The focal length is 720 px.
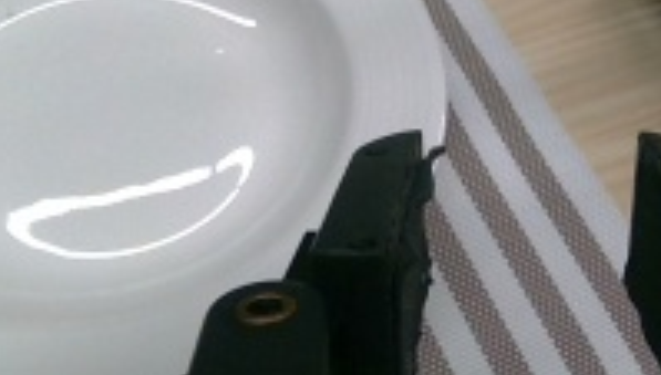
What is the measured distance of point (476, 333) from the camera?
22.4cm

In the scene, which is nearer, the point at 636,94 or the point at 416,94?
the point at 416,94

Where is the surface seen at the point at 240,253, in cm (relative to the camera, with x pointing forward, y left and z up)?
(21.7, 2.4, -1.9)

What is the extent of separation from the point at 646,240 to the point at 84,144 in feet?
0.647

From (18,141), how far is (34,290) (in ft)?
0.179

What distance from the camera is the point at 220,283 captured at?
206mm

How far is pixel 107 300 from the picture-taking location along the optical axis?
0.707 feet

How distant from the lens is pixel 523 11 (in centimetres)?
29.3

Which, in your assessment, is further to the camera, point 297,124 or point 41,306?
point 297,124

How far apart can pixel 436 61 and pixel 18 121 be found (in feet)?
0.442

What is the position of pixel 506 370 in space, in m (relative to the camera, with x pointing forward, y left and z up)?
(0.218, -0.054, -0.056)

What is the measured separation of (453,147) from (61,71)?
135 mm

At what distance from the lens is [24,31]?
0.268 meters

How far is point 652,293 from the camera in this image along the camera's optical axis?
0.090 m

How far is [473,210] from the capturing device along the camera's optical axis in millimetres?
245

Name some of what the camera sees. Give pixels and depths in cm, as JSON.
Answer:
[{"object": "white plate", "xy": [18, 94], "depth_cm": 25.7}]

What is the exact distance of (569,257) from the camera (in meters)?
0.237

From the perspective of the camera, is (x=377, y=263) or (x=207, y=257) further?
(x=207, y=257)
